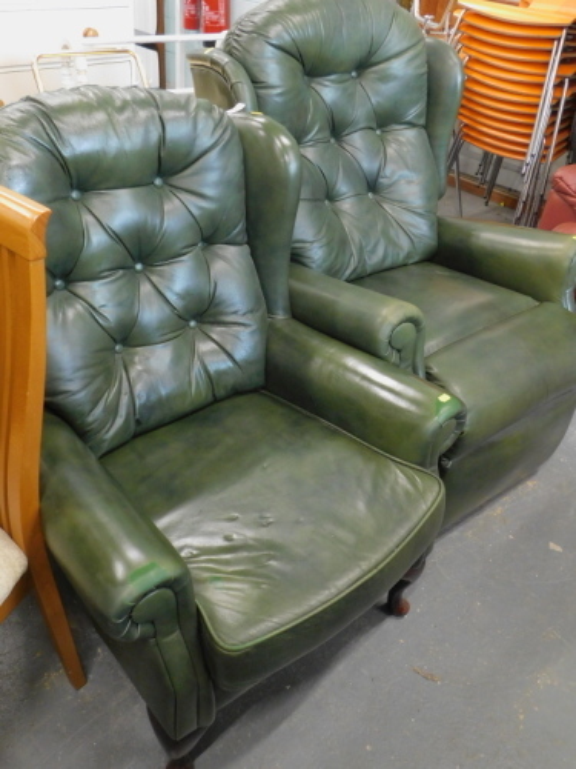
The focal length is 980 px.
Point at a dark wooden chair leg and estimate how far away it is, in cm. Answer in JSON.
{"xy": [400, 588], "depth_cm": 199.9}
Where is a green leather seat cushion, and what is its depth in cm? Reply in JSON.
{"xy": [277, 525], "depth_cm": 170.3}
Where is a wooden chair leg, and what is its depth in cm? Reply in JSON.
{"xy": [56, 614], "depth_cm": 176.6}
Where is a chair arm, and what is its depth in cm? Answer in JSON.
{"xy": [105, 540], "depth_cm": 147.7}
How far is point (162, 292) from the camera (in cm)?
189.1
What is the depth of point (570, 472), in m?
2.475
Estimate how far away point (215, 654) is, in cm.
153.1
